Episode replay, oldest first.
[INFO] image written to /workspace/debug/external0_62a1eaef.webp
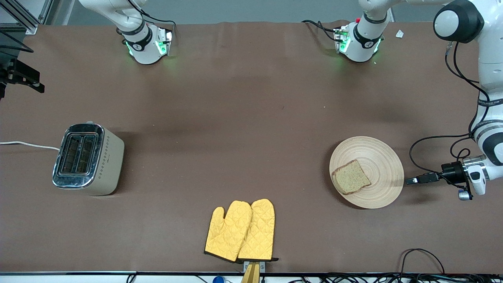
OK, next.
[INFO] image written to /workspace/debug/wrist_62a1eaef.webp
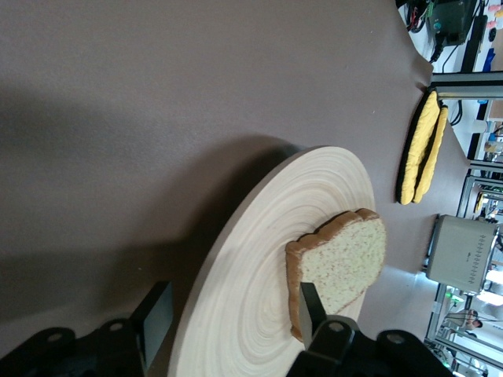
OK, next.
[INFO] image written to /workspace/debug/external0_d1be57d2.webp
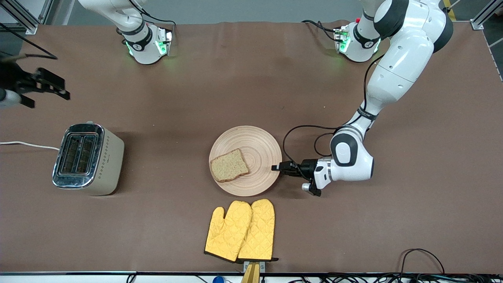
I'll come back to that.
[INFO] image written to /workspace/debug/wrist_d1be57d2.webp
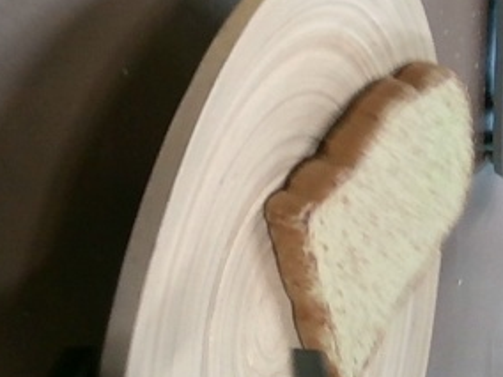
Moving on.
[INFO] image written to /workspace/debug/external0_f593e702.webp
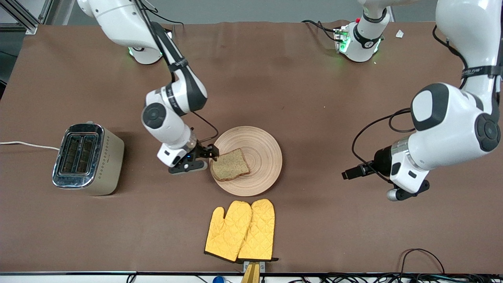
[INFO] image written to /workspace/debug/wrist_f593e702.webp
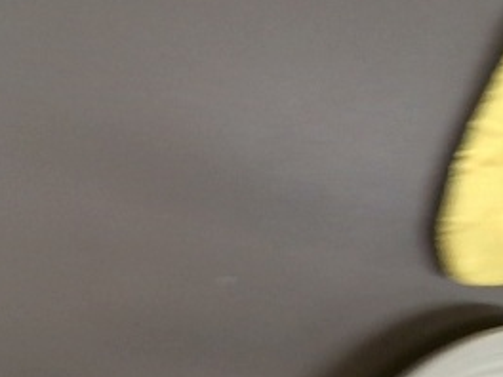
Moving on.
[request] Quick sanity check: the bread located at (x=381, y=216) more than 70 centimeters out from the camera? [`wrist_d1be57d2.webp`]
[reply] Nope
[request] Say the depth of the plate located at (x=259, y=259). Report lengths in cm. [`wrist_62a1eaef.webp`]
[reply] Approx. 25.6 centimeters
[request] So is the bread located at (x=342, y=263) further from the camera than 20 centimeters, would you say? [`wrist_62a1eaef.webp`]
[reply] Yep
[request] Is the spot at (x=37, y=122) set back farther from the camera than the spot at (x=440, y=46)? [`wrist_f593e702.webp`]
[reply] Nope
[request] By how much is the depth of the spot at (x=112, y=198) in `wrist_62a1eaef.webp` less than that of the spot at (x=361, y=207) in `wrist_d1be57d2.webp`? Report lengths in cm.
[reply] 11.7 centimeters
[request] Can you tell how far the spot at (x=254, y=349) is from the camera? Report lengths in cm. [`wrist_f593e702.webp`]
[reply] Approx. 46.0 centimeters
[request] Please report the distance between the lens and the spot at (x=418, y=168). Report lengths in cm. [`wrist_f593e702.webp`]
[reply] Approx. 48.2 centimeters
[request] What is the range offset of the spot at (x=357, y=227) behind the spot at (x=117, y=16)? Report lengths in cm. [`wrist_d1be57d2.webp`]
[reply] Approx. 7.5 centimeters
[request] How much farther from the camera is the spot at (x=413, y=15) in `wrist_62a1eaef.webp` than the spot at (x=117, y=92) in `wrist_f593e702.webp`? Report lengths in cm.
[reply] 7.3 centimeters
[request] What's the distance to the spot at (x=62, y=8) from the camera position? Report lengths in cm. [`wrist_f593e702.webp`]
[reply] Approx. 39.4 centimeters
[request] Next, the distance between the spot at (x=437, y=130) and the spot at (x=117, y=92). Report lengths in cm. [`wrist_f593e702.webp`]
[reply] Approx. 20.6 centimeters
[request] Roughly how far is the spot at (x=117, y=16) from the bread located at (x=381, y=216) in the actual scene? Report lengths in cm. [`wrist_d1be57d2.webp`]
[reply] Approx. 15.0 centimeters
